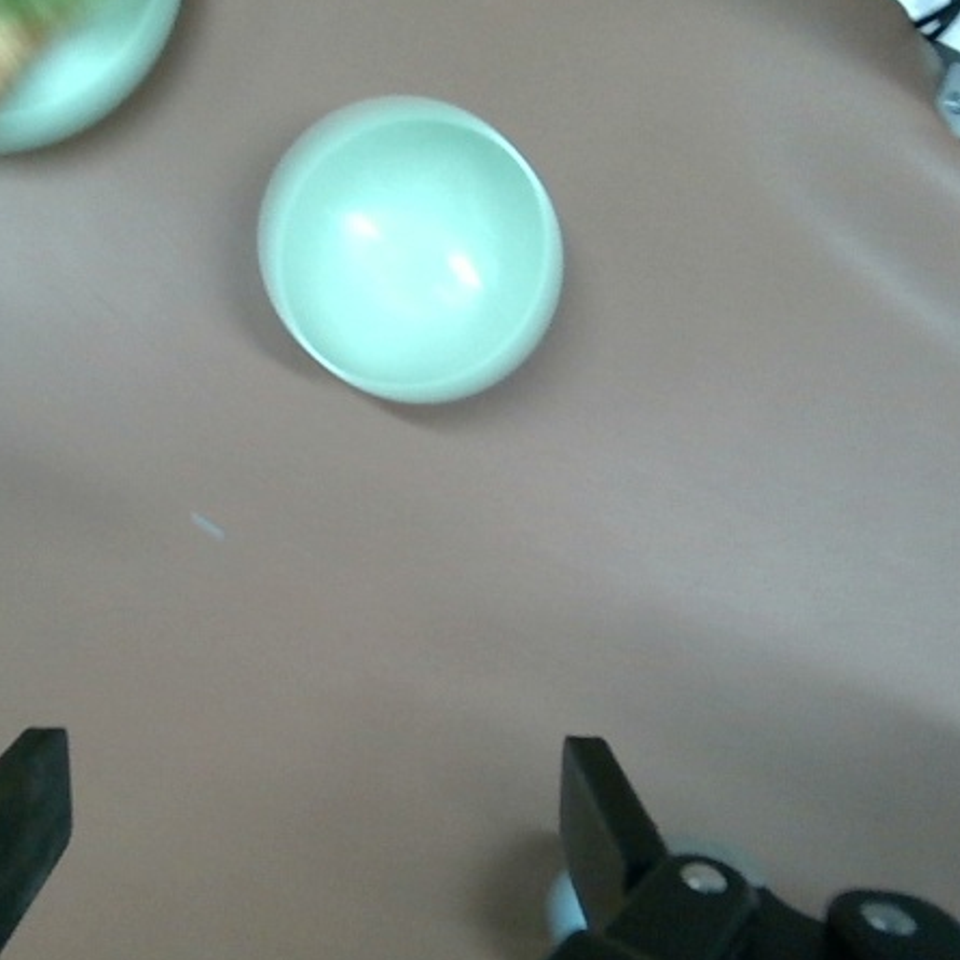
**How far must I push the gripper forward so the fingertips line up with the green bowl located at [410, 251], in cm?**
Approx. 27.7 centimetres.

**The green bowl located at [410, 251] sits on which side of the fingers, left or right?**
Right.

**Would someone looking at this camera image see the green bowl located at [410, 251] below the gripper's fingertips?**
No.

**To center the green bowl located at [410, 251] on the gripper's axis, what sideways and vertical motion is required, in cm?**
Right 3.1 centimetres / up 14.7 centimetres.

